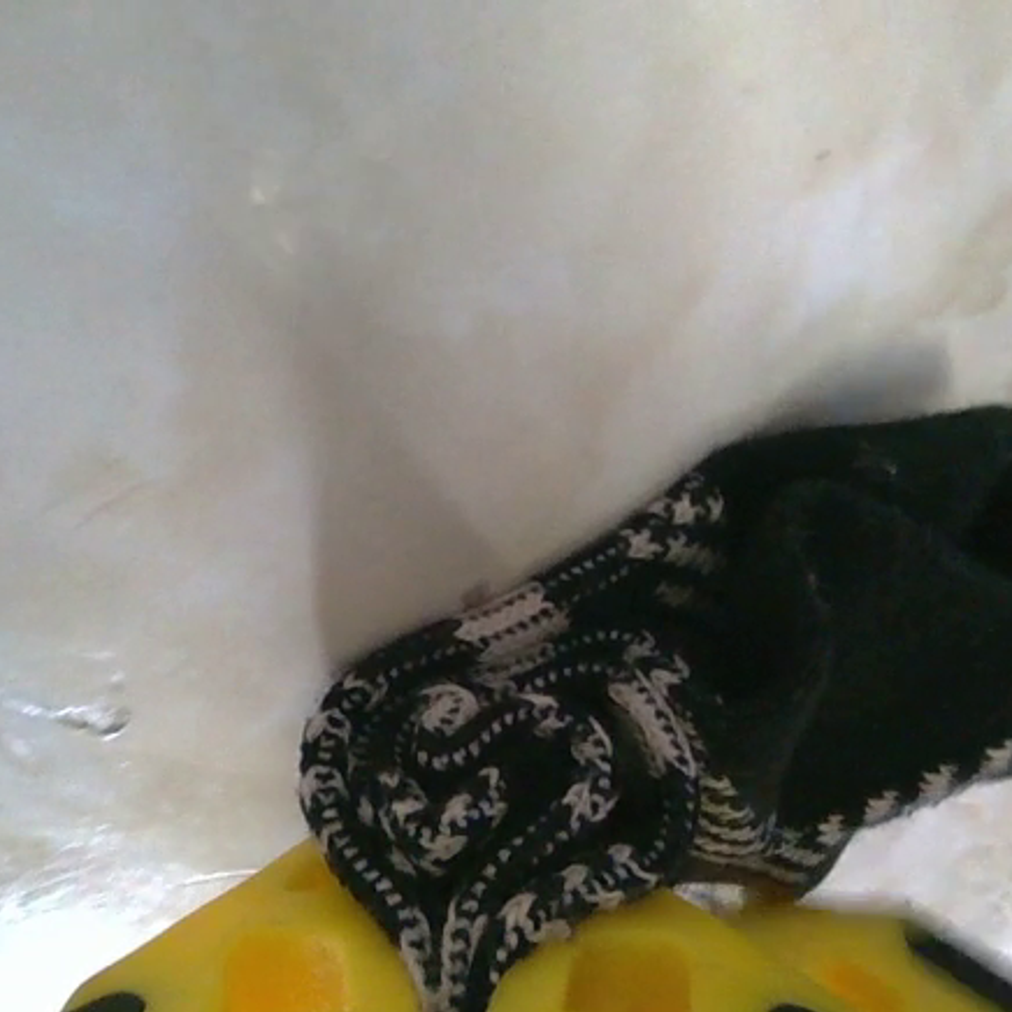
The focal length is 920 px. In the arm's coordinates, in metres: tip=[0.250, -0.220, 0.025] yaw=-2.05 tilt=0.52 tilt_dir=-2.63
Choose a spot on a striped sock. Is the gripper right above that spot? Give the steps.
Striped sock: pixel (504, 741)
Where the gripper would land: (394, 785)
Error right in the image ≈ 0.005 m
Error up in the image ≈ 0.023 m
Image right, in the arm's axes = (cos(yaw), sin(yaw)) = (cos(-2.05), sin(-2.05)) = (-0.461, -0.887)
Image up, in the arm's axes = (-sin(yaw), cos(yaw)) = (0.887, -0.461)
Move = error right × image right + error up × image up = 0.005 × (-0.461, -0.887) + 0.023 × (0.887, -0.461) = (0.018, -0.015) m
Target = tip + move = (0.250, -0.220) + (0.018, -0.015) = (0.268, -0.235) m
Length of the move = √(0.018² + (-0.015)²) = 0.023 m
Lined up (within 0.02 m)? 0.023 ≥ 0.02, so no
